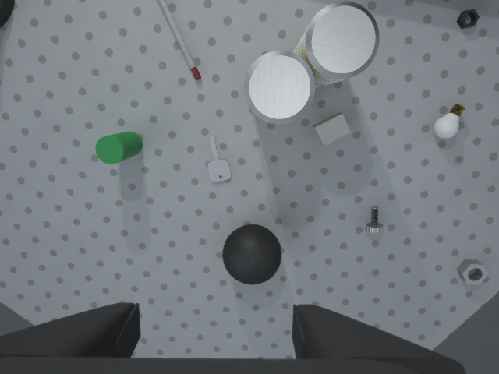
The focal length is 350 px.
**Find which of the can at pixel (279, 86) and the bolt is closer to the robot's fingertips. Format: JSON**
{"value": "can"}

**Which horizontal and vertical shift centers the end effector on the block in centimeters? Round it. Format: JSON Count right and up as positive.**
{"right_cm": 10, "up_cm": 5}

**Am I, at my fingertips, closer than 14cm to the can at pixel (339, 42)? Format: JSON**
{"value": false}

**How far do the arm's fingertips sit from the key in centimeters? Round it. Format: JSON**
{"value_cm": 30}

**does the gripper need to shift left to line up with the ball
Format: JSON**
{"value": false}

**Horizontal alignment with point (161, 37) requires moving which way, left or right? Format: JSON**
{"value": "left"}

